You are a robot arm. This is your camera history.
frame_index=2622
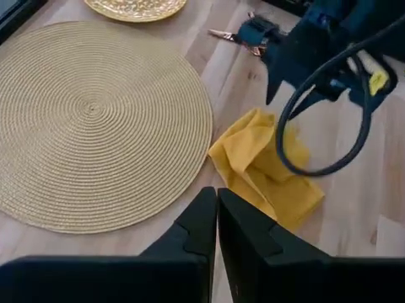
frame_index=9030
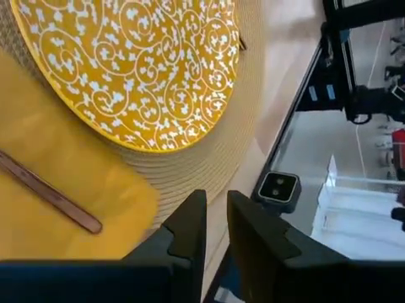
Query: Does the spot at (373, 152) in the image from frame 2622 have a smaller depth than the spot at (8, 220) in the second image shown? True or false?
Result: False
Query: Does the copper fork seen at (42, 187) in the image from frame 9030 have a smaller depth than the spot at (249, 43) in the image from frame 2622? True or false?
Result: True
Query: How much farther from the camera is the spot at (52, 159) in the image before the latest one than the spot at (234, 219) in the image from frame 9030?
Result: 27.2 centimetres
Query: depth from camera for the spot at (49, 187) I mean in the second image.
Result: 16.3 centimetres
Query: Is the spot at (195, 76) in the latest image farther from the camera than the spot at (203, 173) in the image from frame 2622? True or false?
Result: False
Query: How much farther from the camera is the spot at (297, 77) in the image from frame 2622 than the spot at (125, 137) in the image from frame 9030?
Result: 9.3 centimetres
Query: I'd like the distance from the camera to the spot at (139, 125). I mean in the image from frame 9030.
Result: 20.7 centimetres
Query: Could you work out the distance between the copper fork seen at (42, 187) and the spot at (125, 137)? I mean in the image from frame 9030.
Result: 6.1 centimetres
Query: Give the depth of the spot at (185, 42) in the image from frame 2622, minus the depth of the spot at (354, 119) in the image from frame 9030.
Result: -26.5 centimetres
